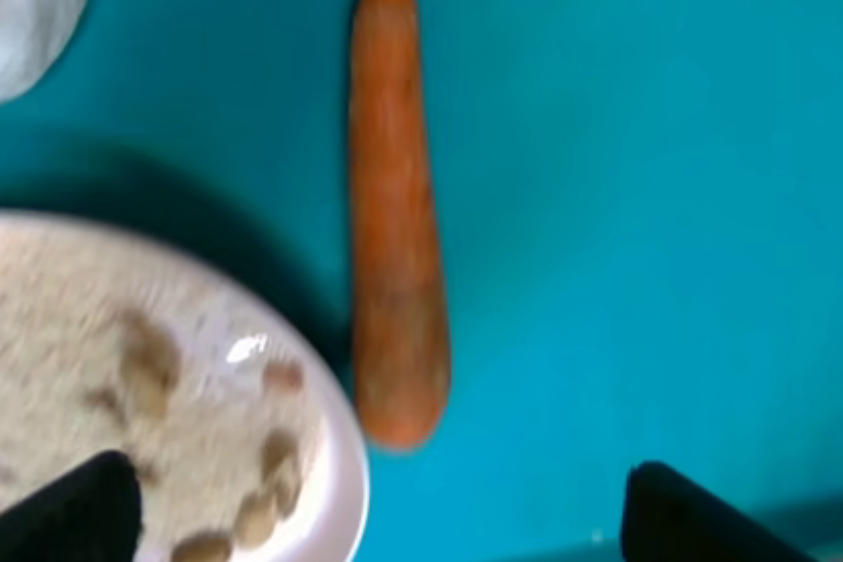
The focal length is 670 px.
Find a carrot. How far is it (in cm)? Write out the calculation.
Position in the image: (403, 325)
Endpoints: (352, 200), (432, 198)
Size in pixels = √((432 − 352)² + (200 − 198)²) = 80 px
Physical size ≈ 2.0 cm
Depth = focal length × physical size ÷ size in pixels = 670 × 2.0 ÷ 80 = 16.8 cm
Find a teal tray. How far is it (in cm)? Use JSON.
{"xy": [729, 80], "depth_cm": 17.4}
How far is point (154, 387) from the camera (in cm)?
19.2
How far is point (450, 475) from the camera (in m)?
0.232
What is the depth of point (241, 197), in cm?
18.0
